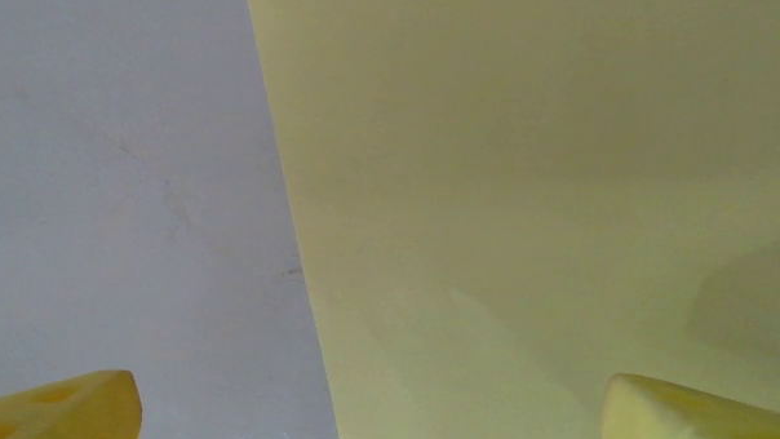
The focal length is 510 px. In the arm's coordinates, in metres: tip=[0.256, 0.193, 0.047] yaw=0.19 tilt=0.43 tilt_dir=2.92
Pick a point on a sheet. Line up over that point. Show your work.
Sheet: at (535, 164)
Going straight down, the gripper lands at: (427, 313)
Error right in the picture ≈ 0.022 m
Error up in the picture ≈ 0.039 m
Picture right, in the arm's axes = (cos(yaw), sin(yaw)) = (cos(0.19), sin(0.19)) = (0.982, 0.189)
Picture up, in the arm's axes = (-sin(yaw), cos(yaw)) = (-0.189, 0.982)
Move = error right * picture right + error up * picture up = 0.022 * (0.982, 0.189) + 0.039 * (-0.189, 0.982) = (0.014, 0.042) m
Target = tip + move = (0.256, 0.193) + (0.014, 0.042) = (0.270, 0.235) m
Length of the move = sqrt(0.014^2 + 0.042^2) = 0.044 m
Lined up already (within 0.02 m)? 0.044 >= 0.02, so no
